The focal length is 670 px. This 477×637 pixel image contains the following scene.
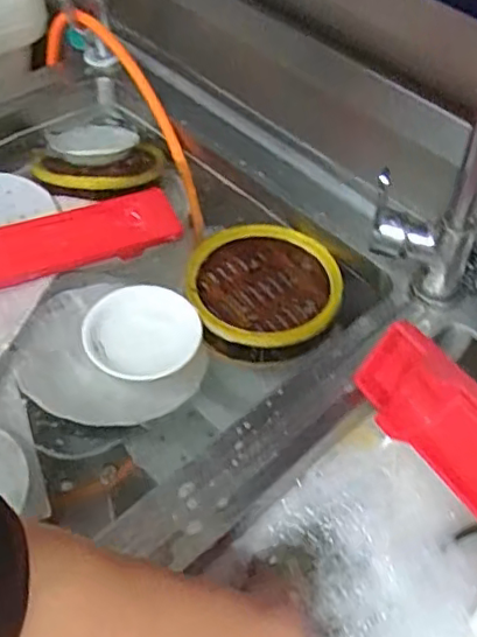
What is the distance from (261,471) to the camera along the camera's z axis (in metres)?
0.542

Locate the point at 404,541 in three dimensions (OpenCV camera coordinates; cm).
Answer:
(13.9, 18.7, 56.9)

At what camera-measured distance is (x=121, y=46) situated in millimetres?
904

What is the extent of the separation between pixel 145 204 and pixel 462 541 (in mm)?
481

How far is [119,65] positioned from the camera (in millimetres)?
904

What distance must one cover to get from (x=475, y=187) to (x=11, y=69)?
0.654 meters

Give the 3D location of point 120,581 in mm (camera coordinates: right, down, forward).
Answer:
(-65, 145, 381)

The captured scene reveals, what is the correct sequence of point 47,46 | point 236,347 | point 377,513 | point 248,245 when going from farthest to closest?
point 47,46, point 248,245, point 236,347, point 377,513

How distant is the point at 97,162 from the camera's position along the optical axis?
2.801 feet

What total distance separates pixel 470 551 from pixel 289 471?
0.542ft

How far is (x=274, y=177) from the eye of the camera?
77.3 centimetres

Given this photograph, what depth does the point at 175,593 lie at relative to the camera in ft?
1.336

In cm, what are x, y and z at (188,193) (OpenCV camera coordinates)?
(-6.1, -15.3, 81.9)

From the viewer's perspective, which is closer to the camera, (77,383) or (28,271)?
(77,383)

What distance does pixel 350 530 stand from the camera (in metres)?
0.577

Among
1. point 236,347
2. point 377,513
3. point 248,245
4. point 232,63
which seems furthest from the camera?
point 232,63

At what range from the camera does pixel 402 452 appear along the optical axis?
0.624 meters

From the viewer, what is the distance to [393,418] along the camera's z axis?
21.47 inches

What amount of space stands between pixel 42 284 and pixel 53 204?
0.425ft

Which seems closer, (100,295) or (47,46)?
(100,295)

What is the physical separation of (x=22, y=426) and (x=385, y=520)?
0.327 metres

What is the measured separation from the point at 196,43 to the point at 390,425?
2.426 ft

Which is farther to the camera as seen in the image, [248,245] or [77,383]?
[248,245]
